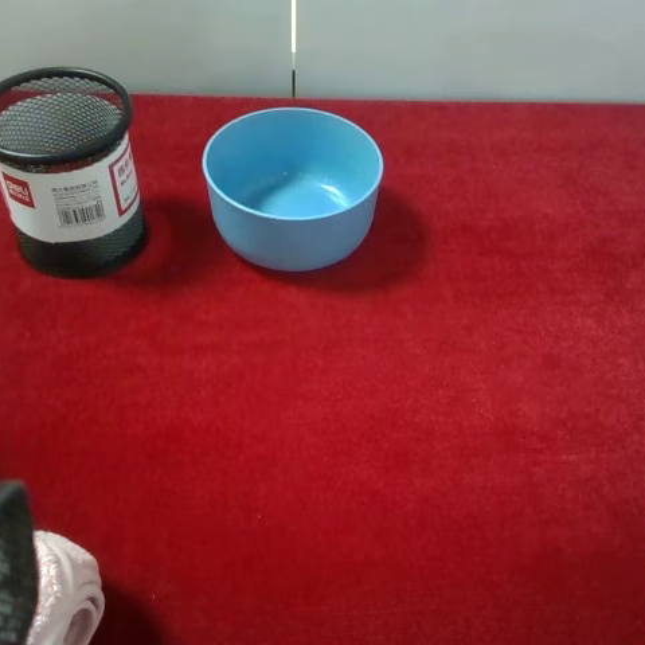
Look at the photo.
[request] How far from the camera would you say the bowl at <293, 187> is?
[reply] 22.9 inches.
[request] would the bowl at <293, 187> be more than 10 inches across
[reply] No.
